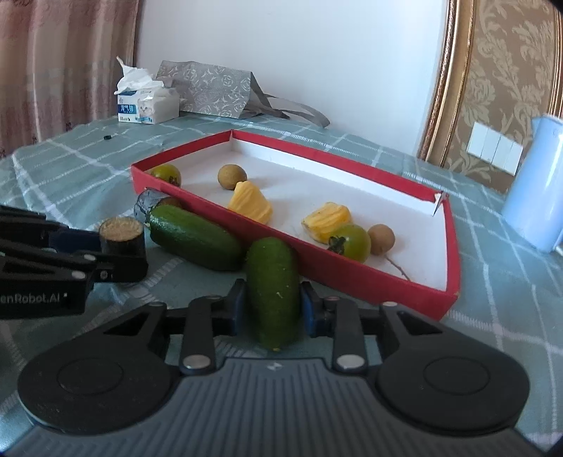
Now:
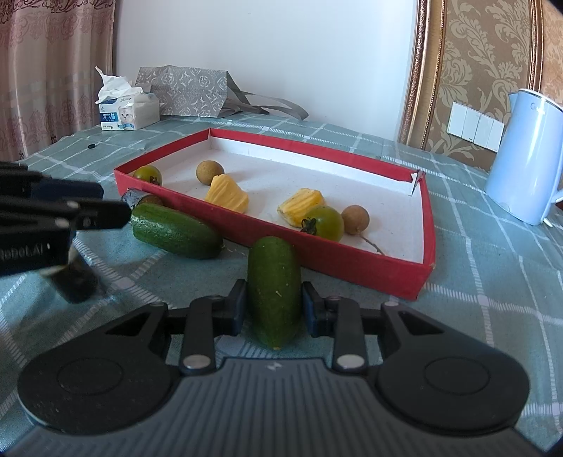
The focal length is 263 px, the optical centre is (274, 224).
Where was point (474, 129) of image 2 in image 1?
[493, 150]
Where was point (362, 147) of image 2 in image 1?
[384, 161]
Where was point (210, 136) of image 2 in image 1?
[232, 138]
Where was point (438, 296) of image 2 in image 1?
[456, 323]
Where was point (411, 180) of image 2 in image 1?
[434, 200]
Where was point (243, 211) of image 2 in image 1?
[266, 221]
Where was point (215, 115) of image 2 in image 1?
[237, 115]
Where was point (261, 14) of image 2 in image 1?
[287, 17]
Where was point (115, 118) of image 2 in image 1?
[133, 111]
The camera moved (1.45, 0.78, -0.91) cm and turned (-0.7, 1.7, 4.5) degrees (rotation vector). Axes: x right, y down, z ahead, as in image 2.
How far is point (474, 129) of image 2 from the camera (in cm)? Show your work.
In image 1: (493, 150)
Lens distortion: too large to triangulate
Depth ~ 51.8 cm
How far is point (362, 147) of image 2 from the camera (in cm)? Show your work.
In image 1: (384, 161)
Lens distortion: too large to triangulate
Depth ~ 47.8 cm
